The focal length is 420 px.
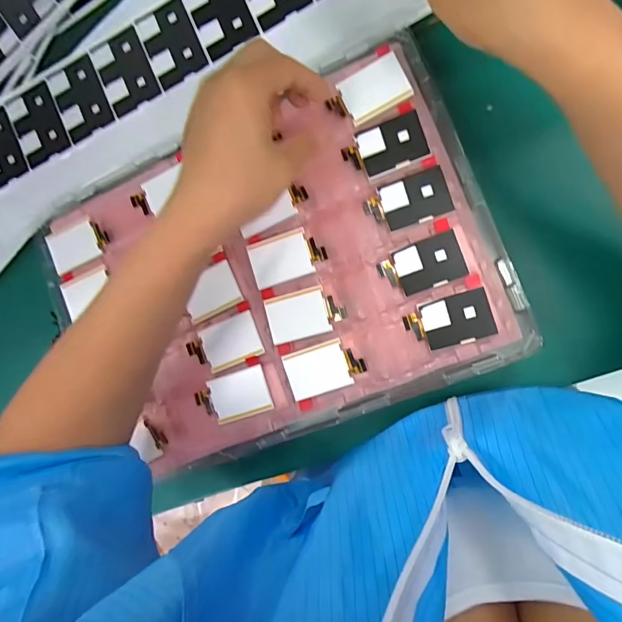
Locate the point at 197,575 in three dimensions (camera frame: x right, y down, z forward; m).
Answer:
(-0.051, 0.120, 0.191)

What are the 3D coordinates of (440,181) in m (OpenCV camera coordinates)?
(0.091, -0.091, 0.294)

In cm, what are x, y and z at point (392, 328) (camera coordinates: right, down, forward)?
(5.8, 1.2, 30.0)

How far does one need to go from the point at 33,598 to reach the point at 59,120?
35.7cm

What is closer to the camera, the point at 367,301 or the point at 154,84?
the point at 367,301

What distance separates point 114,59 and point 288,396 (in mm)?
317

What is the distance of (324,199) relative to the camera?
1.025ft

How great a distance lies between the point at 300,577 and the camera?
0.208m

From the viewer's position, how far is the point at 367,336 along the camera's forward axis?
0.305 meters

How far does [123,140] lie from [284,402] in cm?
25.2

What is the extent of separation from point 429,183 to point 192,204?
166 millimetres

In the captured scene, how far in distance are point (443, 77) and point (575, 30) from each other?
0.446 ft

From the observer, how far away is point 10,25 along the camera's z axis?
364 mm

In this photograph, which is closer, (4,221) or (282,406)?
(282,406)

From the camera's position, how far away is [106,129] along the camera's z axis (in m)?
0.356

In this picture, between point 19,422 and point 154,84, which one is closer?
point 19,422

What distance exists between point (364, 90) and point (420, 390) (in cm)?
22.4

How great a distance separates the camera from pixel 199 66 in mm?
346

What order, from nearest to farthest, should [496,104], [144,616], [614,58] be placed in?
[144,616] < [614,58] < [496,104]

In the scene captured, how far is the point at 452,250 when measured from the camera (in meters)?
0.293

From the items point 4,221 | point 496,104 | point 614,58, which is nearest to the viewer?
point 614,58

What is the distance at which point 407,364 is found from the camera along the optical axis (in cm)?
29.7

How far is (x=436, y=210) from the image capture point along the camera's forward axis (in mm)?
295
